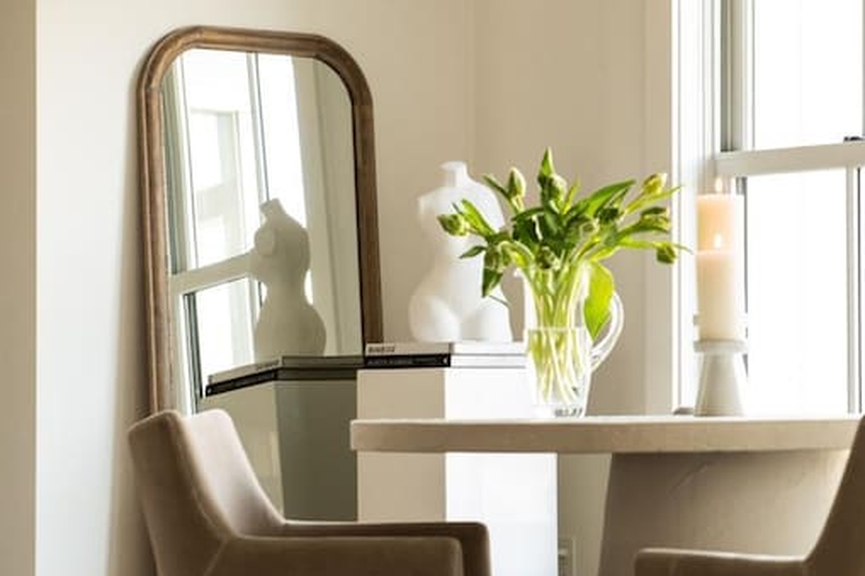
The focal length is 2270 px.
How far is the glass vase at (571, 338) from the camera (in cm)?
373.0
